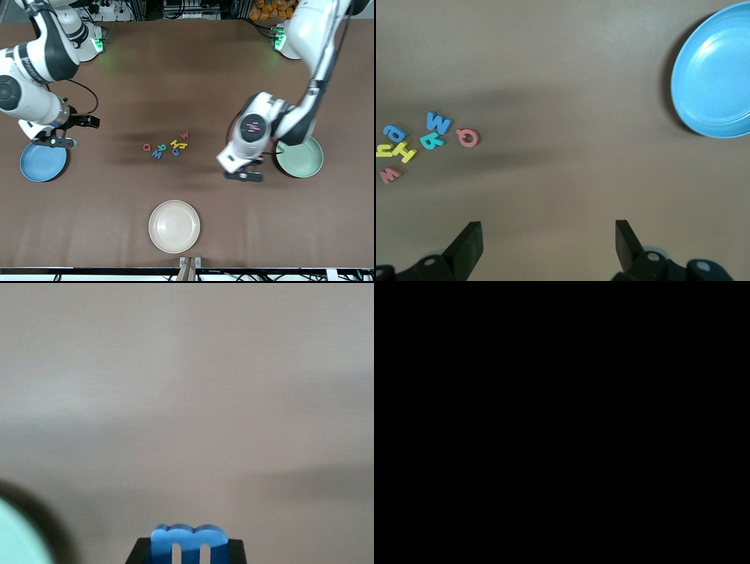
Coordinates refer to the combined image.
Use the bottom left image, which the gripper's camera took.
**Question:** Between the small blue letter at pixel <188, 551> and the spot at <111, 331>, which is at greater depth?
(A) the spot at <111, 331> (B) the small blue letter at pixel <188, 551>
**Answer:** (A)

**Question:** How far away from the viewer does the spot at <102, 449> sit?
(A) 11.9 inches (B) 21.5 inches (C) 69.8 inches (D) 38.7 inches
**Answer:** (A)

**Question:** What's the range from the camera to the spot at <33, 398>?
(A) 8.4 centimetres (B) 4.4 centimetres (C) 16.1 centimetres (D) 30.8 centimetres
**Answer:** (D)

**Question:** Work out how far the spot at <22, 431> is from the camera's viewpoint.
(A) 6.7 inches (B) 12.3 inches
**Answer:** (B)

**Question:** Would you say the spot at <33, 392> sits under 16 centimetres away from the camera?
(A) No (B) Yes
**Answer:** (A)

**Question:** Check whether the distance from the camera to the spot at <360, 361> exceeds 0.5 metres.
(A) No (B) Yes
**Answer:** (A)

